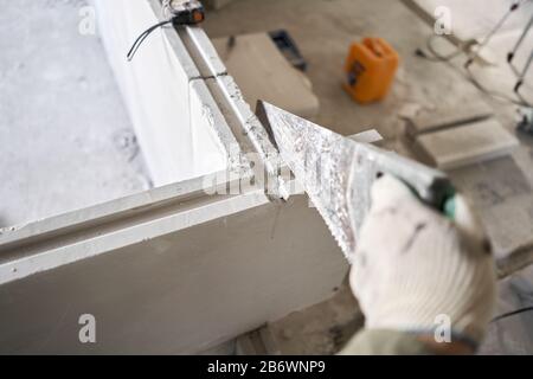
Does the orange plastic canister at pixel (371, 70) measure wider than 0.098 meters across?
(A) No
(B) Yes
(B)
distance the orange plastic canister at pixel (371, 70) and the plaster block at pixel (466, 145)
(A) 0.4 meters
(B) 0.9 meters
(A)
The orange plastic canister at pixel (371, 70) — depth?
(A) 1.4 meters
(B) 2.4 meters
(C) 0.8 meters
(B)
